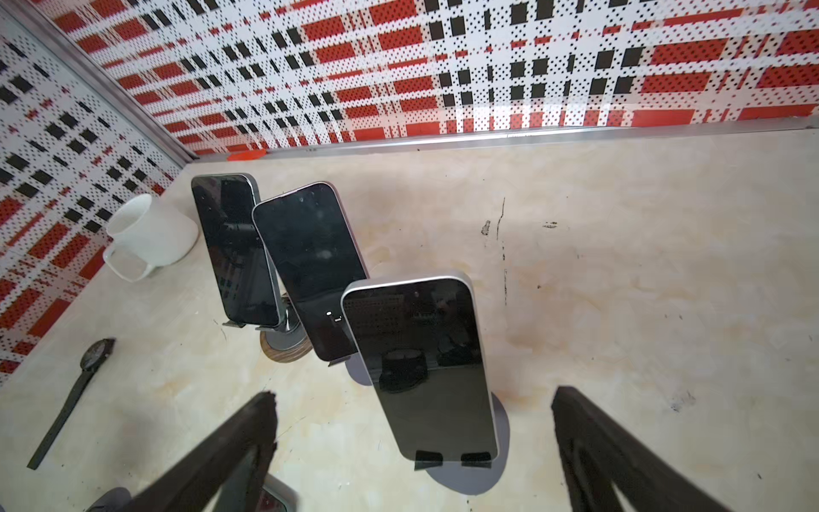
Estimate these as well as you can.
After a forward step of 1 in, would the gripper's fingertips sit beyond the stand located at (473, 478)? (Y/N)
N.
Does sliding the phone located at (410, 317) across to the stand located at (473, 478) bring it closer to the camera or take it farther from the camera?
Farther.
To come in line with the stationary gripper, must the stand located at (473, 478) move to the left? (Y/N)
Y.
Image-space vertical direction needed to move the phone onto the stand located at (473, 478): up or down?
Down.
